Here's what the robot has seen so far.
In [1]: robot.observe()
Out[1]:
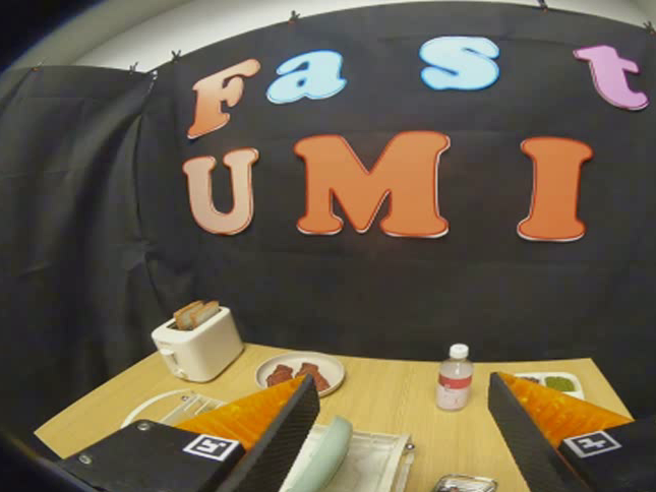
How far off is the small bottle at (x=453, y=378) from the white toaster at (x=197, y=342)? 57.1cm
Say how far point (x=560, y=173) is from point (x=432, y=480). 69.2cm
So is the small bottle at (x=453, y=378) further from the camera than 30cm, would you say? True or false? True
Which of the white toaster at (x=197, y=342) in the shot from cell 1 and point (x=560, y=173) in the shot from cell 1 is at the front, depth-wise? Point (x=560, y=173) in the shot from cell 1
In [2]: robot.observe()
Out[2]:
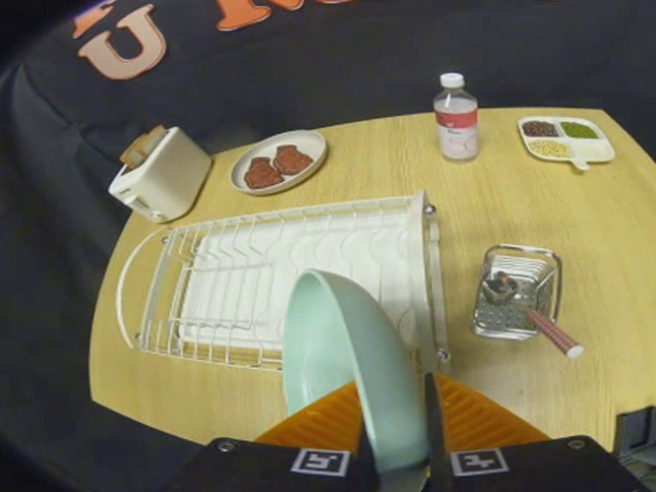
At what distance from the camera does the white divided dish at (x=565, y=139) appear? 35.6cm
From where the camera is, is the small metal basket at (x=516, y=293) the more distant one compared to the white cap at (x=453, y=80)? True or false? False
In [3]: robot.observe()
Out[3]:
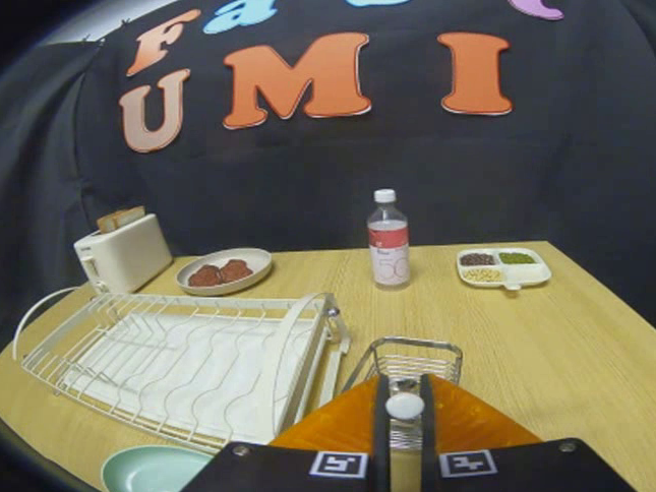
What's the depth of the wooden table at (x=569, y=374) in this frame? 21.5cm
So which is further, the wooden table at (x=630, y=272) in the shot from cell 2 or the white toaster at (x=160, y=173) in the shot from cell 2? The white toaster
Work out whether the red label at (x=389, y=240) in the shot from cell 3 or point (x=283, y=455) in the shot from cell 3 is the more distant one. The red label at (x=389, y=240) in the shot from cell 3
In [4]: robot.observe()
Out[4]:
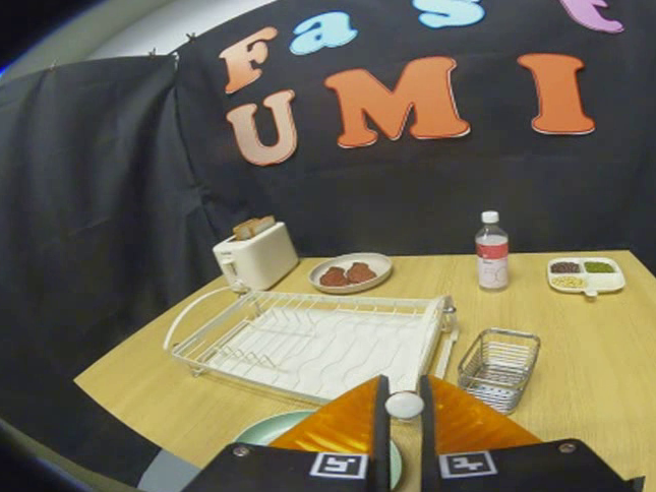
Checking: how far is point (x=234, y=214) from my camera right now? 110.7cm
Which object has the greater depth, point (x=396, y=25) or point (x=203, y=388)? Point (x=396, y=25)
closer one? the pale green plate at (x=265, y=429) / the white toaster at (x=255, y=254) The pale green plate
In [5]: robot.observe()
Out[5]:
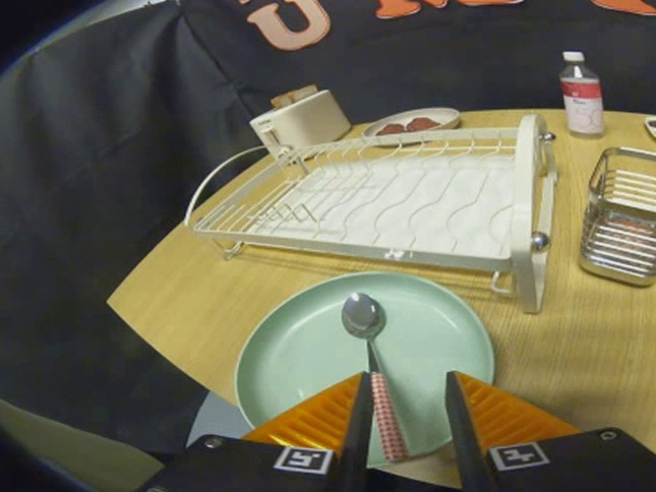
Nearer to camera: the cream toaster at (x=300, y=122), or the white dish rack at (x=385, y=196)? The white dish rack
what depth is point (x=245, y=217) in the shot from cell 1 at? 80.4cm
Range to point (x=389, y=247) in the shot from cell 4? 84.6cm
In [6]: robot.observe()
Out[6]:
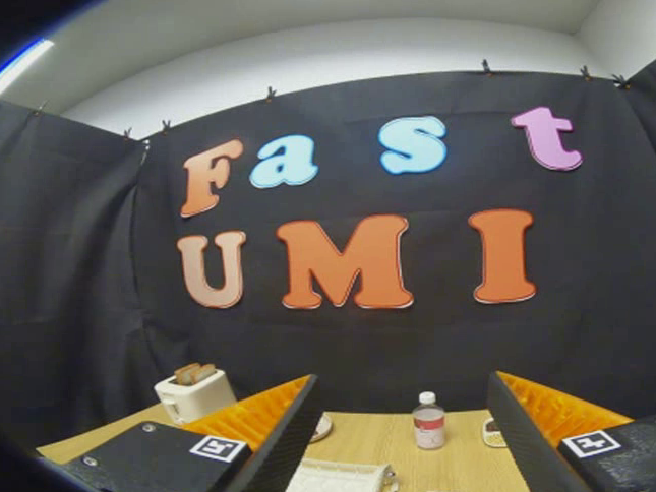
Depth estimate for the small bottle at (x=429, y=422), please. 51.0cm
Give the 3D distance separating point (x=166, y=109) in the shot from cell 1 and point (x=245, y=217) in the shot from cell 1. 54.5cm
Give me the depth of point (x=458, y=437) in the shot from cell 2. 7.4cm
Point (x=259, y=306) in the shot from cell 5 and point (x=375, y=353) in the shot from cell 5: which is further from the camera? Point (x=259, y=306) in the shot from cell 5
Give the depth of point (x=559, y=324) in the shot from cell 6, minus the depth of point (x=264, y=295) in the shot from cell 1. -27.9cm
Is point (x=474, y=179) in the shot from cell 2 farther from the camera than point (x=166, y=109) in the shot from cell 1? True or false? False
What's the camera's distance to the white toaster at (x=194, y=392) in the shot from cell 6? 63.2cm
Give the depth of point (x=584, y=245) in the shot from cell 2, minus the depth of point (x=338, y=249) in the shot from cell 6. -47.8cm
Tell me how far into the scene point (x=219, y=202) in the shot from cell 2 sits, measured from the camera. 60.1cm
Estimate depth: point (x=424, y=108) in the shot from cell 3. 56.5cm
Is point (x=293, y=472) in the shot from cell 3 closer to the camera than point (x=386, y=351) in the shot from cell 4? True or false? True
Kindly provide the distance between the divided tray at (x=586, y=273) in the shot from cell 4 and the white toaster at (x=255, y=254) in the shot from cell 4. 80.1cm
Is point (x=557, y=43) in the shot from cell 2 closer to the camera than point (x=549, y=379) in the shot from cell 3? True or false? False
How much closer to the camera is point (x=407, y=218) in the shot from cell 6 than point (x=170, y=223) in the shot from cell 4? 34.2cm
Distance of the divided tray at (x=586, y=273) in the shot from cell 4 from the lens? 42.7cm
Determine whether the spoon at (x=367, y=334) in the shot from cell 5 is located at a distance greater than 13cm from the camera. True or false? True
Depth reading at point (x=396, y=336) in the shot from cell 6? 70.4cm
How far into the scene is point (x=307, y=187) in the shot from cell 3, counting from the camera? 67.2cm
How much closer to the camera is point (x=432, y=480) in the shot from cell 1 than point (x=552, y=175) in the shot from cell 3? 19.9cm
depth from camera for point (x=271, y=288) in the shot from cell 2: 42.9cm
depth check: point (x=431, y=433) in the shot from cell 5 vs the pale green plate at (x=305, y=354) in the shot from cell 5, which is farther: The pale green plate at (x=305, y=354) in the shot from cell 5
